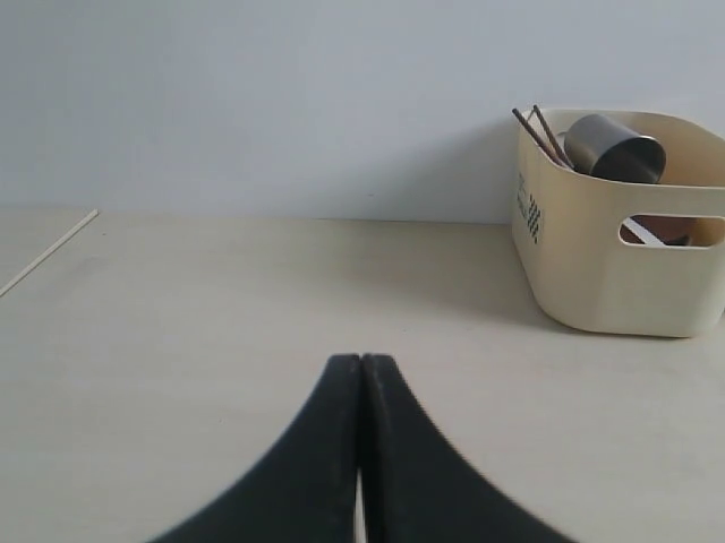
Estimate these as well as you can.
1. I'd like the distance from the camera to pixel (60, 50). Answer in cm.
59.2 cm
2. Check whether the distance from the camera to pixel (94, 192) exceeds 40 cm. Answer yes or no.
yes
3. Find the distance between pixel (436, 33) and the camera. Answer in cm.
56.5 cm
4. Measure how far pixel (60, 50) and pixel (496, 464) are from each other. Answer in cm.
57.9 cm
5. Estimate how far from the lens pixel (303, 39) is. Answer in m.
0.574 m
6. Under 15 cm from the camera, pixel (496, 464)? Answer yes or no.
no
